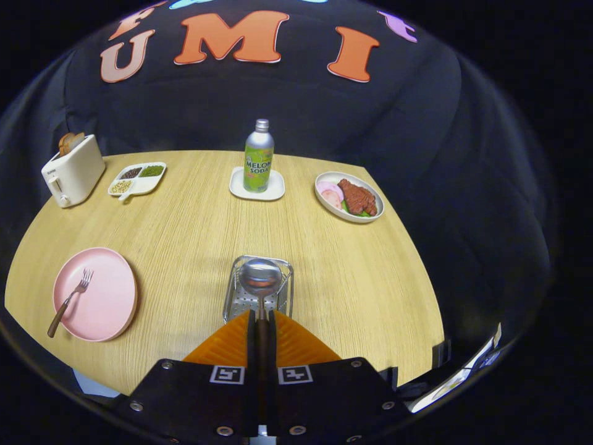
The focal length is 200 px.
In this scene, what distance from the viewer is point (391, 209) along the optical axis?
0.547 metres

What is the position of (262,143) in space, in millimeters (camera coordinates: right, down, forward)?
(-64, -186, 378)

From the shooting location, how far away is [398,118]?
598 mm

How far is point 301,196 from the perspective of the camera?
505 mm

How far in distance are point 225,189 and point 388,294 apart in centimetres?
45.1

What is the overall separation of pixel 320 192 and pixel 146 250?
1.372ft

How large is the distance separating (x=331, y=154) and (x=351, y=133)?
127 mm

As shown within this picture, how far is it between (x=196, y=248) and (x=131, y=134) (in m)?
0.715

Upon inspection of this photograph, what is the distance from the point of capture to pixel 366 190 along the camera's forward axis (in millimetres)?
527

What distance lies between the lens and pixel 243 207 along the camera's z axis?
43.2cm

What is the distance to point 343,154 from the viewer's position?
0.741 meters

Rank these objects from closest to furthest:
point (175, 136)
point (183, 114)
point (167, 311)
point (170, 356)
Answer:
point (170, 356) < point (167, 311) < point (183, 114) < point (175, 136)

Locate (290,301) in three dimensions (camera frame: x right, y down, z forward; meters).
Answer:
(-0.006, 0.139, 0.292)

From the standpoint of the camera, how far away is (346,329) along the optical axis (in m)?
0.273

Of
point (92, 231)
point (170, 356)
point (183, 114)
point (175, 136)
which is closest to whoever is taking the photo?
point (170, 356)

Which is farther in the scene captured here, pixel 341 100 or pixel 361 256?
pixel 341 100

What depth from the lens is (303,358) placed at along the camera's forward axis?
0.252 feet

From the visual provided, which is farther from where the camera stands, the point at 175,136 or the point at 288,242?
the point at 175,136

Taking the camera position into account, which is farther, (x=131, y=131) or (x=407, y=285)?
(x=131, y=131)

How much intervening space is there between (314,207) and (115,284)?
456 mm

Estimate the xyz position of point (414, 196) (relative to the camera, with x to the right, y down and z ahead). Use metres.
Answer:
(0.517, -0.132, 0.762)

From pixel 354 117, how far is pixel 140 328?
864 millimetres

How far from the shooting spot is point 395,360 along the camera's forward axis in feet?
0.768
